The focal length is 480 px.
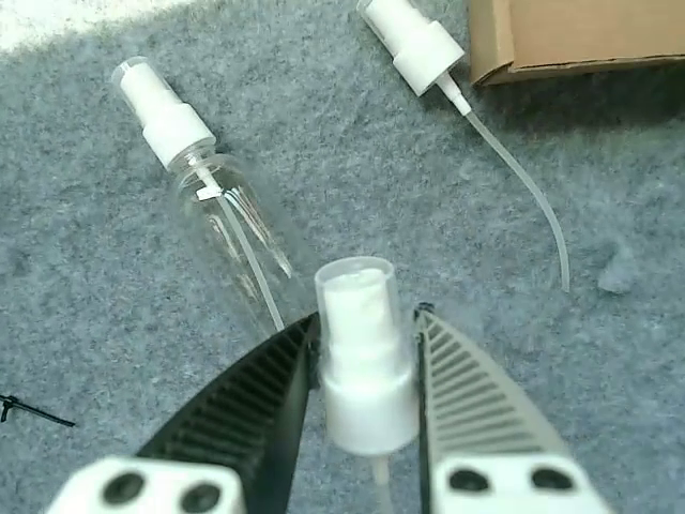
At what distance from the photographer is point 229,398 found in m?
0.099

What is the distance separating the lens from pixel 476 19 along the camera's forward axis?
17.3cm

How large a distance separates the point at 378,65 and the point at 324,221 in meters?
0.067

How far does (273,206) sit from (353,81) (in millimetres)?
62

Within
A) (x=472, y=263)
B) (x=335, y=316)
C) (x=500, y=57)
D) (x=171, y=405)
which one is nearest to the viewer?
(x=335, y=316)

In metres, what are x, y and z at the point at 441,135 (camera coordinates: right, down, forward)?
(0.041, -0.050, 0.199)

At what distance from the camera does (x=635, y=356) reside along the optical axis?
0.212m

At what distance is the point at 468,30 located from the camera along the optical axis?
190mm

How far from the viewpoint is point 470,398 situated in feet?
0.315

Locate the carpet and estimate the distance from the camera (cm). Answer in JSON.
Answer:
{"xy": [599, 407], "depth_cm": 21.9}

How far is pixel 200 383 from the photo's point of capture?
23.3 cm

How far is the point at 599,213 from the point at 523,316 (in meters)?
0.053

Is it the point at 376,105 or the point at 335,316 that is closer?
the point at 335,316

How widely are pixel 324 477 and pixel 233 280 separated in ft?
0.352

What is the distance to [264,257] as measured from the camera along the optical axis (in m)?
0.216

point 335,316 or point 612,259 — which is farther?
point 612,259

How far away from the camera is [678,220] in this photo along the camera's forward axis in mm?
199

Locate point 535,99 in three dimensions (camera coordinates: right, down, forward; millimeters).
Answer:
(77, -62, 193)
